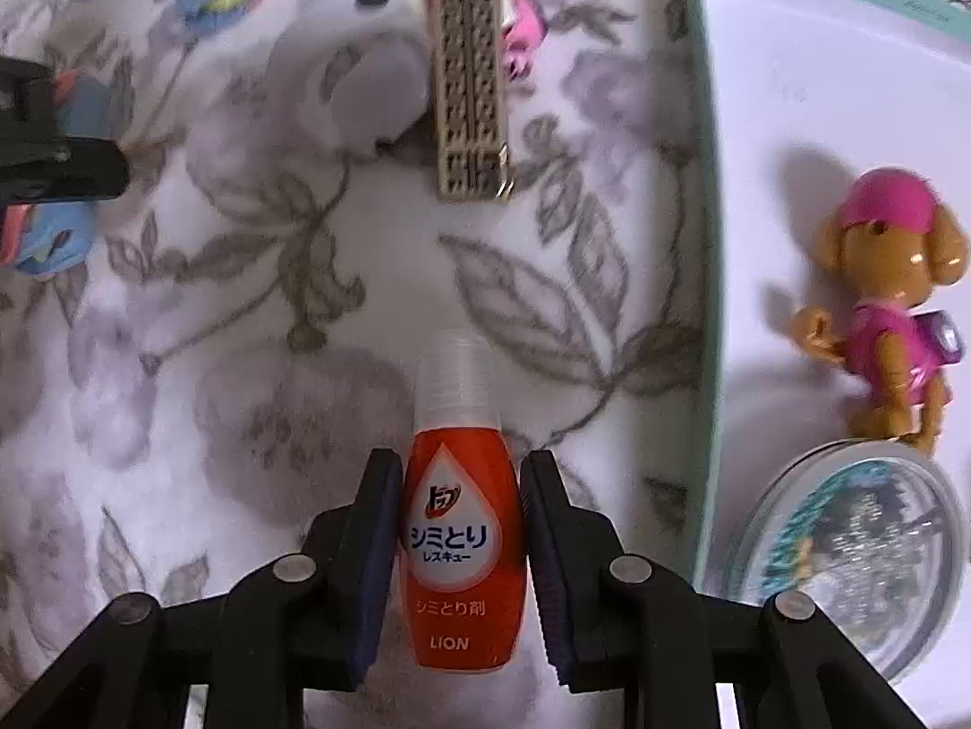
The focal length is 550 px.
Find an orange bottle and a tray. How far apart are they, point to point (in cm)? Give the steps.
Orange bottle: at (462, 524), depth ≈ 10.0 cm
Tray: at (835, 71), depth ≈ 15.8 cm
Difference in the image plane ≈ 19.7 cm
Depth difference = 15.8 - 10.0 = 5.8 cm
Total distance = sqrt(difference in the image plane^2 + depth difference^2) = sqrt(19.7^2 + 5.8^2) = 20.5 cm
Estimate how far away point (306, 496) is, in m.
0.152
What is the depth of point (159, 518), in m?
0.156
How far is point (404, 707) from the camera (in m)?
0.130
